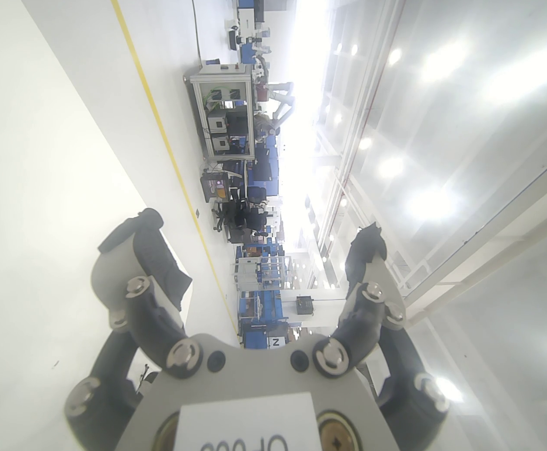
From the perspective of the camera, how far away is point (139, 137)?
162.1cm

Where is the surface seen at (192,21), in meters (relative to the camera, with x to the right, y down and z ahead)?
(-1.233, -3.085, 2.829)

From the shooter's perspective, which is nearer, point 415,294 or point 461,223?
point 461,223

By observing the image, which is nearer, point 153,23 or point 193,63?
point 153,23

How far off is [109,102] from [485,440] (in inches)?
290.18

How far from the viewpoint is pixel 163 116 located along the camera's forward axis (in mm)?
2004

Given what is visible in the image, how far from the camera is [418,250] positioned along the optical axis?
4.845 metres

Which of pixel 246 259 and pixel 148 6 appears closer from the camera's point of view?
pixel 148 6

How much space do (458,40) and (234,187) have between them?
14.899 ft

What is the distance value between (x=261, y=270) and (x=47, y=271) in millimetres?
6303

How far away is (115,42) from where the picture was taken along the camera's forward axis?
1.359m

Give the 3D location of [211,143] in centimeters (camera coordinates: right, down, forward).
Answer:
(-106.6, -139.6, 321.0)

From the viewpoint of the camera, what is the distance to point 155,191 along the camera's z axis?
71.89 inches

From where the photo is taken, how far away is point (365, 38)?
15.892 feet

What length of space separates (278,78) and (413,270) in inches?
231.63

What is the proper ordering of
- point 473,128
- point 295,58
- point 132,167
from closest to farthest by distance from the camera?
1. point 132,167
2. point 473,128
3. point 295,58

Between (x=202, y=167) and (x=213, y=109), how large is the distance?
928mm

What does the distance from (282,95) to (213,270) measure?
3.350 metres

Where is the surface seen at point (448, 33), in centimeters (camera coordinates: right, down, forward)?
(302.2, -334.0, 349.5)

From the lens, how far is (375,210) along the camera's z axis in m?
5.805

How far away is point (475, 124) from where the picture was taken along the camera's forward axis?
3351 mm

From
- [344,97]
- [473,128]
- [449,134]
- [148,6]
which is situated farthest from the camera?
[344,97]

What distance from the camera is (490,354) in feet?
12.500
